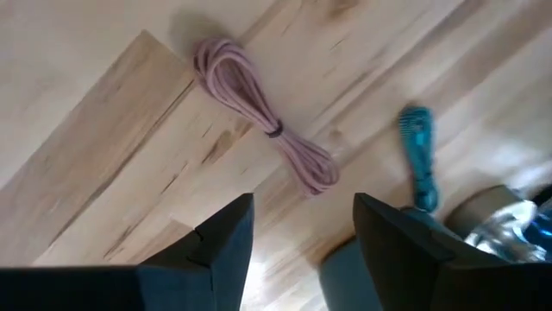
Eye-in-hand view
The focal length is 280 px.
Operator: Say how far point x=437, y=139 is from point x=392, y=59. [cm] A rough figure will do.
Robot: About 12 cm.
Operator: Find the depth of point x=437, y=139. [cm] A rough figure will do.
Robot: About 28 cm.
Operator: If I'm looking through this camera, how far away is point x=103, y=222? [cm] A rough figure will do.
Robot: About 20 cm.
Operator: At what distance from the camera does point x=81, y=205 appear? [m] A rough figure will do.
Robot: About 0.19 m.
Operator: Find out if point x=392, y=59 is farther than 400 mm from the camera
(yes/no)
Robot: No.
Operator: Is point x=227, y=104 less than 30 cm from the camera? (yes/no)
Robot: Yes.
